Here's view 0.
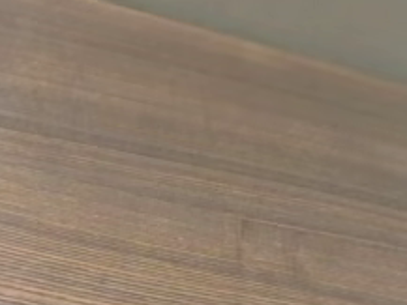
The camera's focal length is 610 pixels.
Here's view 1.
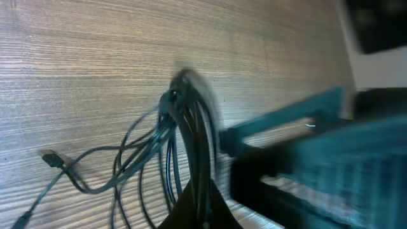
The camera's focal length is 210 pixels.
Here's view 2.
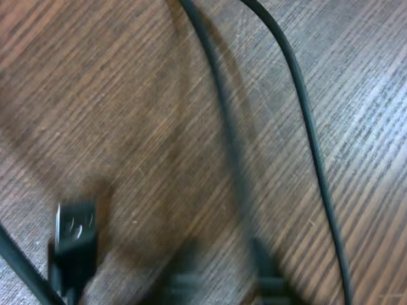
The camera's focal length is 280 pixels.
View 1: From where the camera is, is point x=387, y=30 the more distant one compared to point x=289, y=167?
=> Yes.
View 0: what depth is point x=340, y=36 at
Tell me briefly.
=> The distance from the camera to point x=340, y=36 is 63.4 centimetres.
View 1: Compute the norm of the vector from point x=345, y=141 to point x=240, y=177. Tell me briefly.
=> distance from point x=345, y=141 to point x=240, y=177 is roughly 3.5 centimetres
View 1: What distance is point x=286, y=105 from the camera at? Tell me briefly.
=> Along the camera's viewing axis, point x=286, y=105 is 49.8 centimetres out.
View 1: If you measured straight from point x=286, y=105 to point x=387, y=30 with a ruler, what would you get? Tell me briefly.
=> The estimated distance from point x=387, y=30 to point x=286, y=105 is 41.8 centimetres.
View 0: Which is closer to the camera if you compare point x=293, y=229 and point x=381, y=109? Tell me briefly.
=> Of point x=381, y=109 and point x=293, y=229, the one nearer the lens is point x=293, y=229.
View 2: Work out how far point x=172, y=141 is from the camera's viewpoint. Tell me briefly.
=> Point x=172, y=141 appears at a camera distance of 11.1 centimetres.
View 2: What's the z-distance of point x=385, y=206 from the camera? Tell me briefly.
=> From where the picture was taken, point x=385, y=206 is about 12.9 centimetres away.
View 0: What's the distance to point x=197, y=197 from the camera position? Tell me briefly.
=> Looking through the camera, point x=197, y=197 is about 40.0 centimetres away.
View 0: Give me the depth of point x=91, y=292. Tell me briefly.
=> From the lens, point x=91, y=292 is about 31.4 centimetres away.
